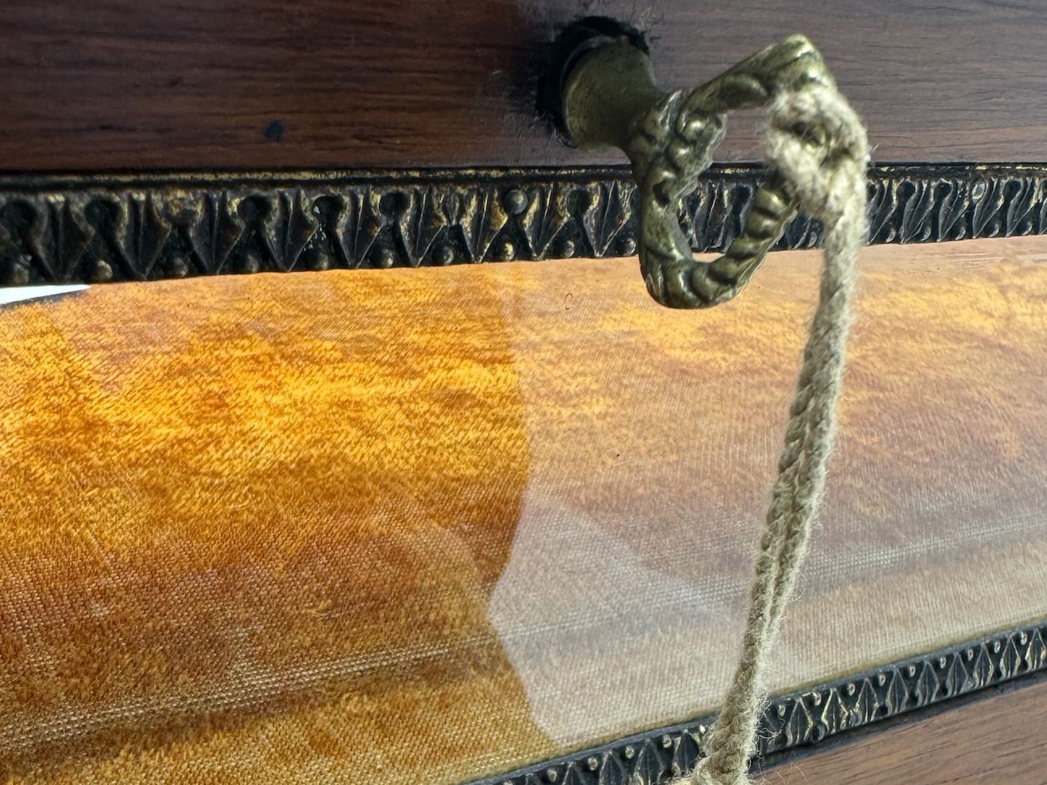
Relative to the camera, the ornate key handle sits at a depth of 250 mm.
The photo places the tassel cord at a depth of 248 mm.
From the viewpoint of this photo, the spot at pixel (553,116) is 256 mm away.
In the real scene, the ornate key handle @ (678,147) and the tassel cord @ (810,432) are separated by 31 mm, point to point.
